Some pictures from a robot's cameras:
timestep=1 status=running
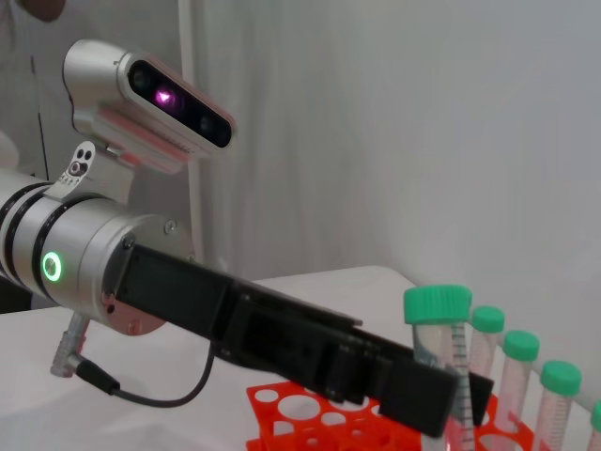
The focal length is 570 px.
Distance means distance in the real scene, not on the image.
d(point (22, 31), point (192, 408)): 3.8 feet
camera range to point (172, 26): 5.0 feet
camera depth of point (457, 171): 2.0 feet
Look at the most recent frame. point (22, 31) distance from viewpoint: 4.3 feet
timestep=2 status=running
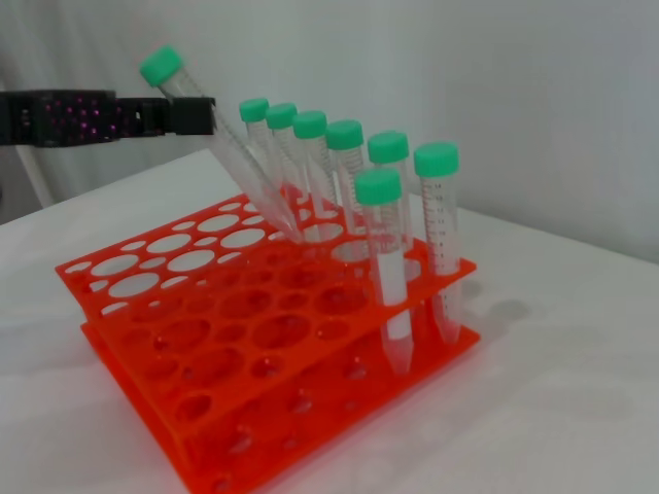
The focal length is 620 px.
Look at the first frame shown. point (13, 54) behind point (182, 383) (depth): 2.7 feet
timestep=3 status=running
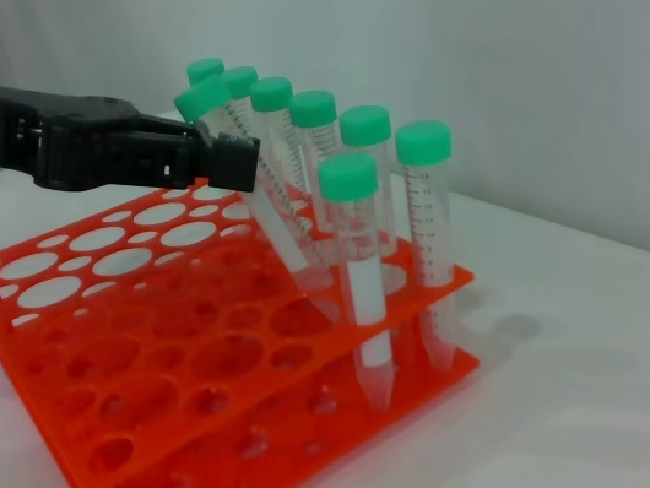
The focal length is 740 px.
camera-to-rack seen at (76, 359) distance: 1.0 feet
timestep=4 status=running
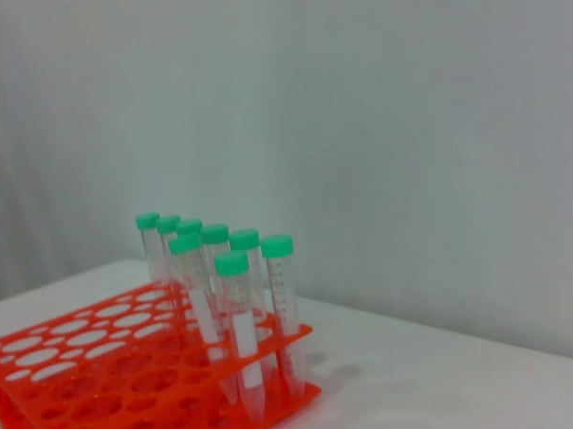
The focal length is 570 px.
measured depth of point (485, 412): 1.2 feet
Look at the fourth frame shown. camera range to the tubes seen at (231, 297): 1.2 feet
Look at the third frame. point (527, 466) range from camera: 0.9 feet
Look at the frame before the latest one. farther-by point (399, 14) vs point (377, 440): 0.6 feet
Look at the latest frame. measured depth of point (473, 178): 1.5 feet
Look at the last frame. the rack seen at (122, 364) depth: 1.2 feet
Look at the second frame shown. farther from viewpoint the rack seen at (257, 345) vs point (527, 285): point (527, 285)
